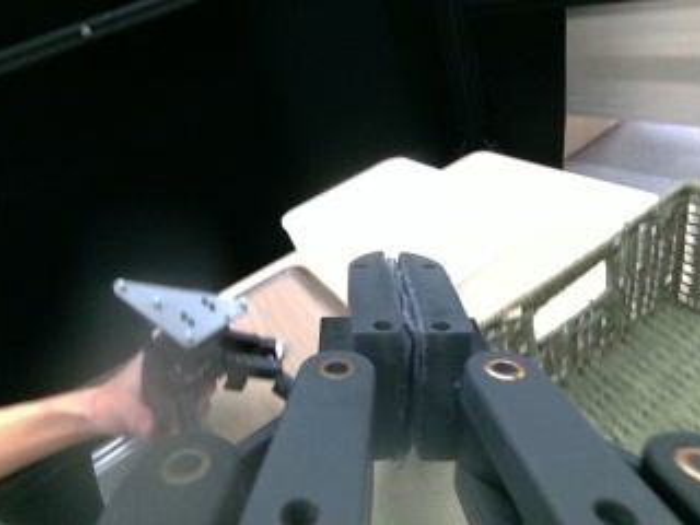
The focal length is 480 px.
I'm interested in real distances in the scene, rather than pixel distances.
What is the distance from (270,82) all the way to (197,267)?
1.937 feet

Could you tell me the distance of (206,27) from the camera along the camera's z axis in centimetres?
123.2

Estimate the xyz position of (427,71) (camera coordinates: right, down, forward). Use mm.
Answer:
(261, -644, 1591)

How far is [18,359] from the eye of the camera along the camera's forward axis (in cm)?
128.9

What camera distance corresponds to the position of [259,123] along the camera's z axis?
1.385 metres

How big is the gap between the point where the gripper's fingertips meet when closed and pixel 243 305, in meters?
0.266

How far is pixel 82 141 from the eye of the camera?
1.178m

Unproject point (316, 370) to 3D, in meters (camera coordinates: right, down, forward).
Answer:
(-0.005, 0.016, 0.069)

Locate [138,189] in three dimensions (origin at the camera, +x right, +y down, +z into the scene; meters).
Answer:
(-0.573, -0.199, 1.284)

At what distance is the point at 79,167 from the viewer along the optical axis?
1.197m

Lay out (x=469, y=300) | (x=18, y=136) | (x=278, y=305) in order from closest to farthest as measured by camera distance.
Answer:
1. (x=469, y=300)
2. (x=278, y=305)
3. (x=18, y=136)

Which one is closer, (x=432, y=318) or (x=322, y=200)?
(x=432, y=318)

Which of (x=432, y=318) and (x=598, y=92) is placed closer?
(x=432, y=318)

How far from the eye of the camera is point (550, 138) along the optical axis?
1.458 m

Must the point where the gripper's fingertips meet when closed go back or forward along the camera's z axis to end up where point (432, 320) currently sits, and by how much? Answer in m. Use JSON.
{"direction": "back", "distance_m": 0.028}

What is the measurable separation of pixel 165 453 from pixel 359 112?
5.107 feet

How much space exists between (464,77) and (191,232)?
1006mm

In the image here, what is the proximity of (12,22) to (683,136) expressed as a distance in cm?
220.6

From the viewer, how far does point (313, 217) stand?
0.644 metres

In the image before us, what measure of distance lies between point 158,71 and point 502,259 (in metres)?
1.111

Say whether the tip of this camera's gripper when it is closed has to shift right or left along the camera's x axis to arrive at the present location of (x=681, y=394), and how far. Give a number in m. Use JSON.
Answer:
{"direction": "right", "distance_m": 0.234}

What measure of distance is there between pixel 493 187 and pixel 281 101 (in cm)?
89.7

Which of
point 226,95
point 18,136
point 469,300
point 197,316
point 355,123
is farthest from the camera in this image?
point 355,123

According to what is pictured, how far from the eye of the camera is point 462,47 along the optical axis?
1.505m

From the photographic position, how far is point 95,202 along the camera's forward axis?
4.072 feet

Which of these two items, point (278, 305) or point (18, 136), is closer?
point (278, 305)

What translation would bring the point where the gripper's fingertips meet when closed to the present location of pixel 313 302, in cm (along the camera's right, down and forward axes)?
(-5.3, 4.4, 47.4)
